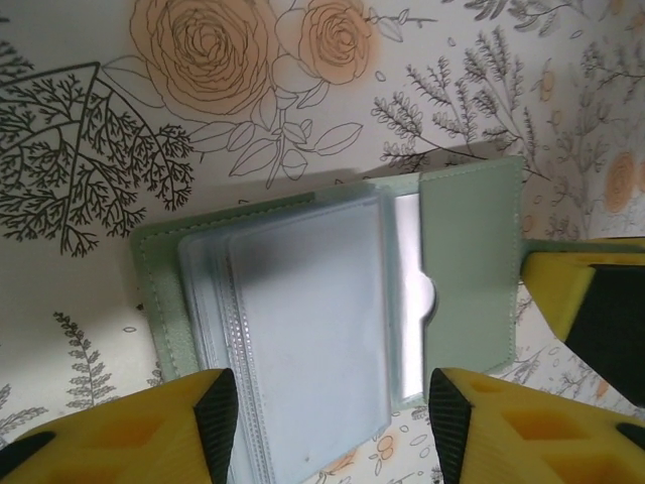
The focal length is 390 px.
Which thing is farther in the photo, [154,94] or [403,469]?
[403,469]

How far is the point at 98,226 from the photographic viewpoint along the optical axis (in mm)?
102

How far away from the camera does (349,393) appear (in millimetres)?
146

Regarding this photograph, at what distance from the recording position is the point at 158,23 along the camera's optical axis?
0.326 feet

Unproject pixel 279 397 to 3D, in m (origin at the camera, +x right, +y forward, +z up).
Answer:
(-0.016, 0.133, -0.053)

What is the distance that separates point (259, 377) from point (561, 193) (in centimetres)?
18.8

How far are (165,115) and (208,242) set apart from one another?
0.118ft

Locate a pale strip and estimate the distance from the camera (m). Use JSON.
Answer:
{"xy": [408, 303], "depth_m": 0.158}

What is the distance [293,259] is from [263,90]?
5.2cm

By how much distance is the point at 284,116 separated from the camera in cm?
12.2

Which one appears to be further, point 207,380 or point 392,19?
point 392,19

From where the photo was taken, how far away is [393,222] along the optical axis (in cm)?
14.5

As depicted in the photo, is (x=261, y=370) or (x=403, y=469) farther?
(x=403, y=469)

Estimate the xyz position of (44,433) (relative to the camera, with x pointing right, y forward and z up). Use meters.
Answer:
(-0.046, 0.064, -0.031)

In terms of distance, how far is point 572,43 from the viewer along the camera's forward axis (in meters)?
0.191

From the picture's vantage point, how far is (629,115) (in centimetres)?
23.5

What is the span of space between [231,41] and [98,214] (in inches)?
2.34

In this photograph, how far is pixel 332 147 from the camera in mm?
133
